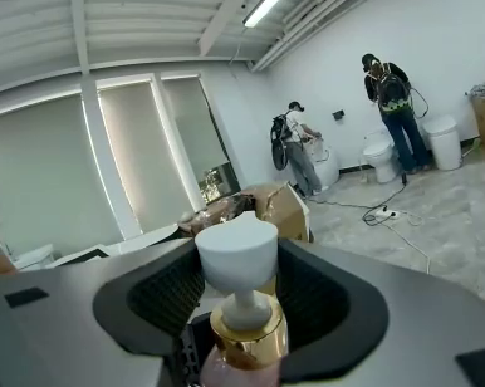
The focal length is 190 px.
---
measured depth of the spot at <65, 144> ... 1.8 meters.
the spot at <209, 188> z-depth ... 2.9 meters.
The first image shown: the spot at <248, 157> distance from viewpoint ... 3.1 meters.
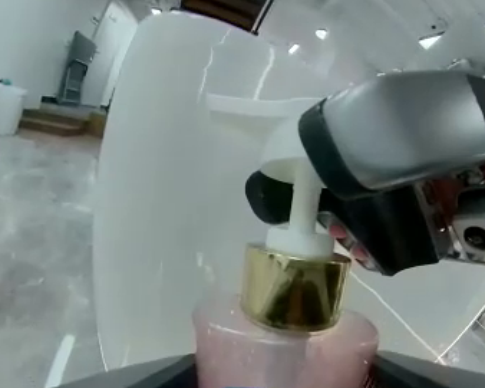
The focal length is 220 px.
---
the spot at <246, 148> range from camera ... 0.2 meters.
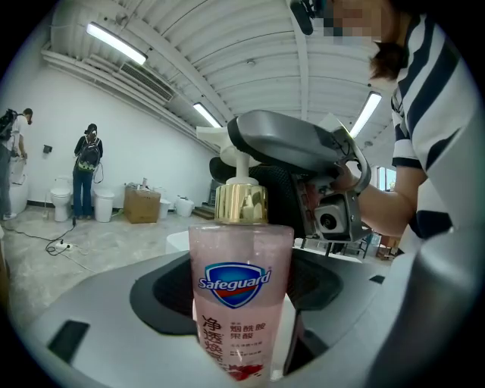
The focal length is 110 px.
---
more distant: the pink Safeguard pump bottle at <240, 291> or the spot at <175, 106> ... The spot at <175, 106>.
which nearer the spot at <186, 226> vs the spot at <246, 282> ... The spot at <246, 282>.
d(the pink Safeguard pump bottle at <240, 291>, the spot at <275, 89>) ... 2.5 meters.
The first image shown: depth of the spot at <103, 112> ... 2.0 meters.
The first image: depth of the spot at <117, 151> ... 2.1 meters.
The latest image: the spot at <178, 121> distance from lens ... 2.4 meters.
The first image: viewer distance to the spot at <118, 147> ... 2.1 meters.
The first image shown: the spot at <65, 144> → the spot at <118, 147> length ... 0.7 meters.
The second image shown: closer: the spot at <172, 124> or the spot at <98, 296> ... The spot at <172, 124>.
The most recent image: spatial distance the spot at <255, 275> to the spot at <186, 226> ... 2.7 meters.
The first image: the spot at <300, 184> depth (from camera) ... 2.8 meters.
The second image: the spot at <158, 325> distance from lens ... 0.3 meters.
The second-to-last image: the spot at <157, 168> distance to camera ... 0.2 meters.
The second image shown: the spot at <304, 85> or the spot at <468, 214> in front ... The spot at <468, 214>.
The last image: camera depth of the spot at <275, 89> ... 1.5 meters.
